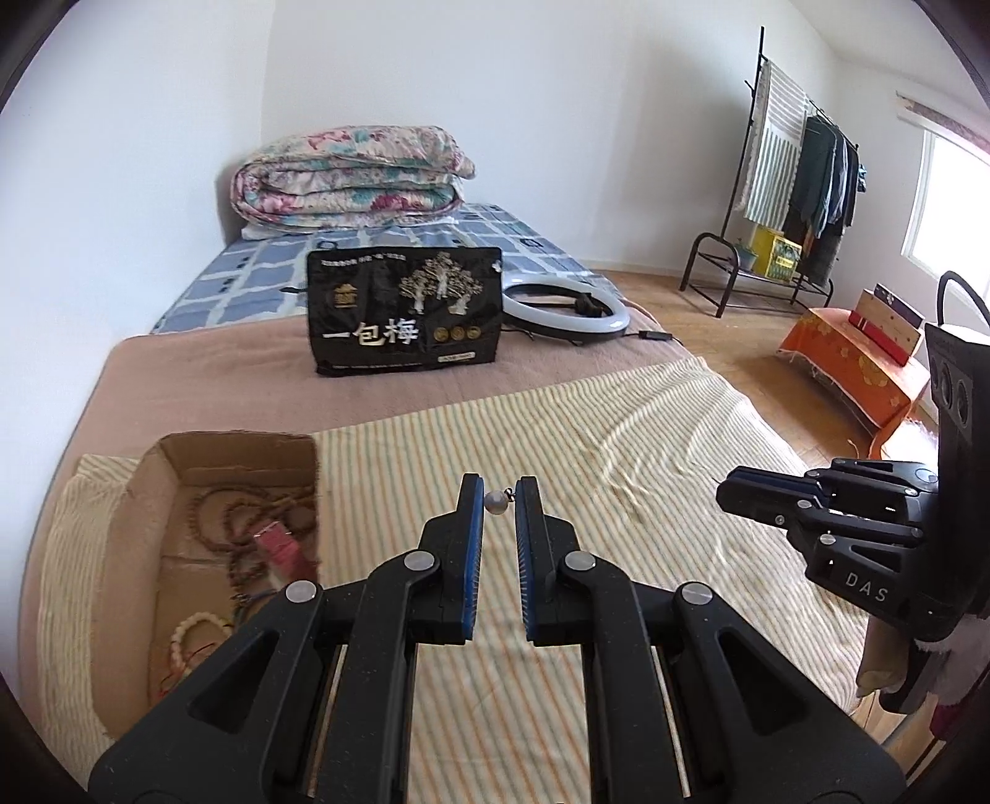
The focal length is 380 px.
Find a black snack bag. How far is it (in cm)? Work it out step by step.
Location: (406, 312)
Endpoints: (402, 246), (409, 371)
Size in the image = √((409 − 402)² + (371 − 246)²) = 125 px
Real size ≈ 14.9 cm
Distance from the camera = focal length × real size / size in the image = 380 × 14.9 / 125 = 45.3 cm
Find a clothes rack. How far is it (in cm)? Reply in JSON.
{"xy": [731, 270], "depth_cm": 157.7}
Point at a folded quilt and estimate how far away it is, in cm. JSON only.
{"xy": [353, 179], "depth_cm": 93.6}
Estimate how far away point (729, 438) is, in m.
0.427
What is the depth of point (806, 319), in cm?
125.1
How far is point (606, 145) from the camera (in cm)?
151.9
